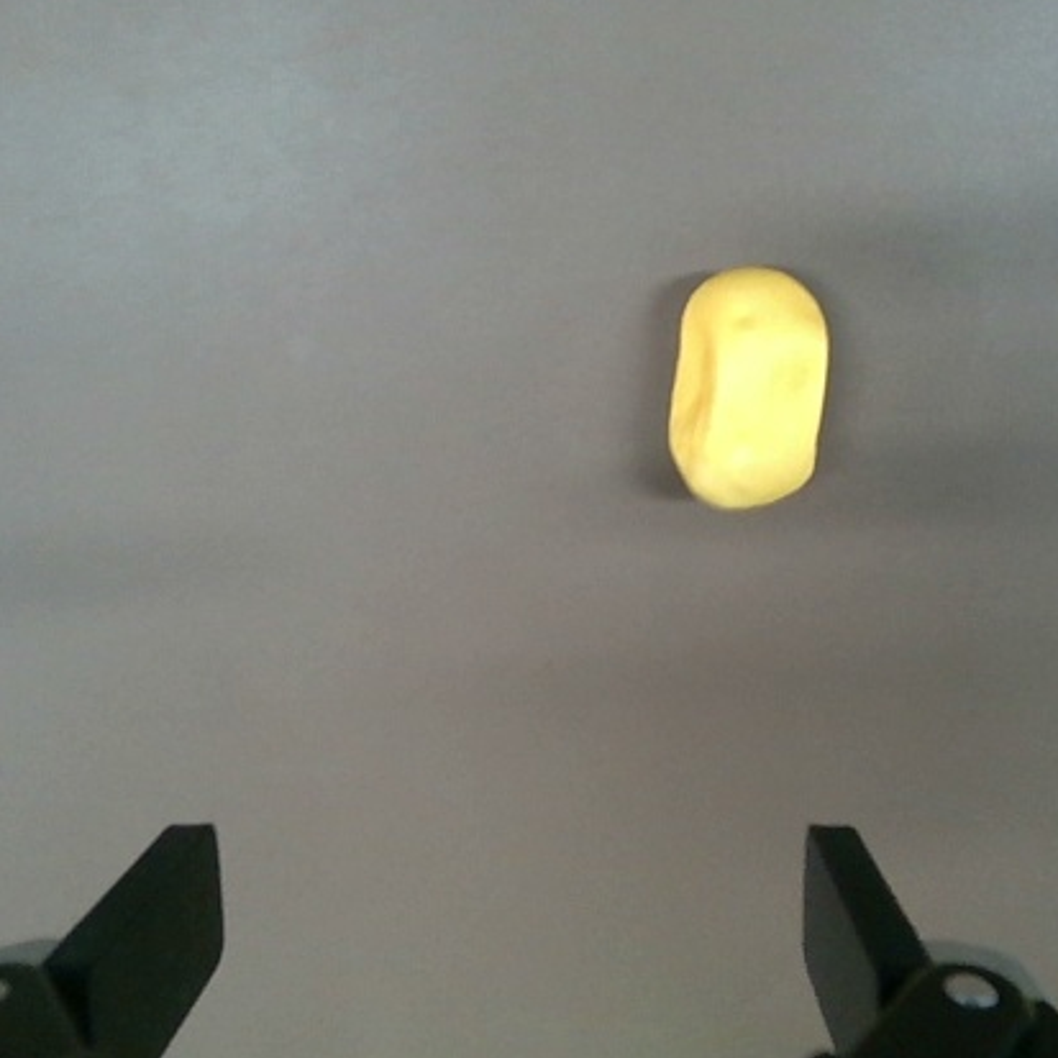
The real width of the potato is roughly 0.056 meters.
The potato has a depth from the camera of 0.363 meters.
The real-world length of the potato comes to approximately 0.091 meters.
